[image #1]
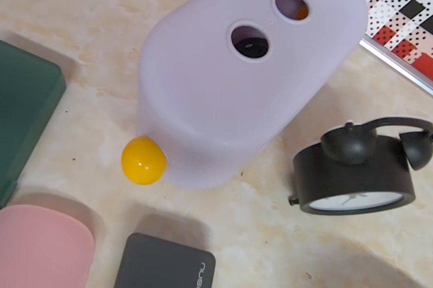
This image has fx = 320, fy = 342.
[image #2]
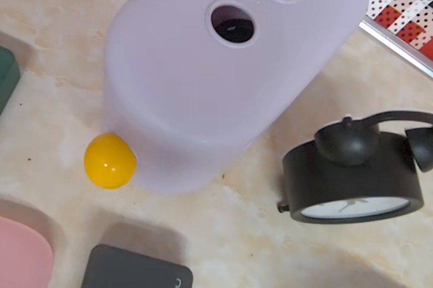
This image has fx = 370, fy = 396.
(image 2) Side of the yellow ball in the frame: left.
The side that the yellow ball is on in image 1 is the left.
